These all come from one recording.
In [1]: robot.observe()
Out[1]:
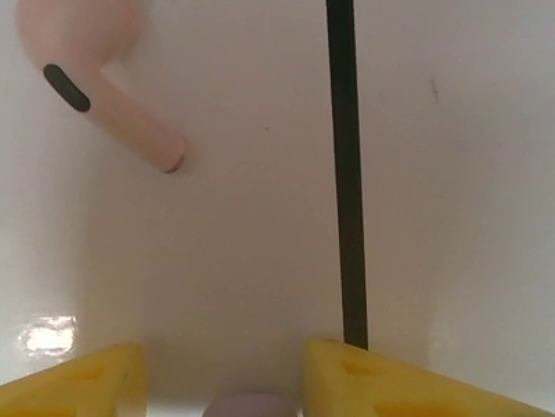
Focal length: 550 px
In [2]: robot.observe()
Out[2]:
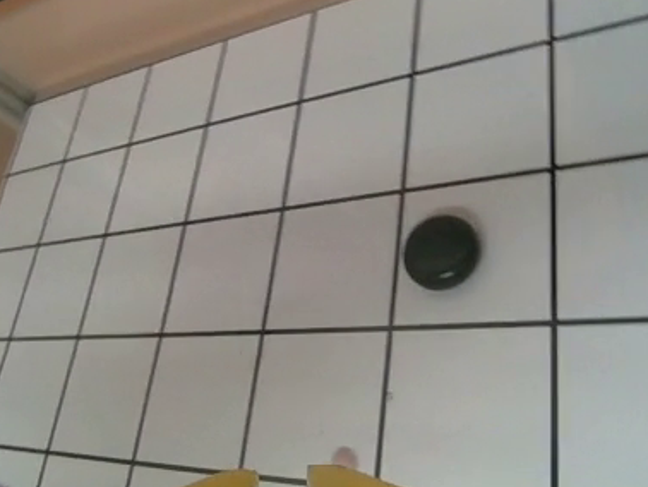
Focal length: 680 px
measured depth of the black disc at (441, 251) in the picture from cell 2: 424 millimeters
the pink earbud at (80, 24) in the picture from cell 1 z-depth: 72 millimeters
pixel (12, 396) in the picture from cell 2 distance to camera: 595 millimeters
